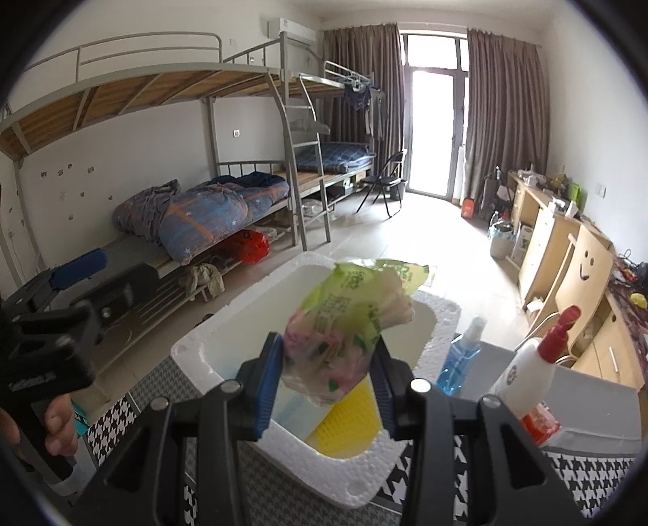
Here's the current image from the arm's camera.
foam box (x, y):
(x=190, y=348)
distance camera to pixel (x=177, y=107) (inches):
62.0
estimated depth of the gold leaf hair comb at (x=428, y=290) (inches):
can't see any gold leaf hair comb
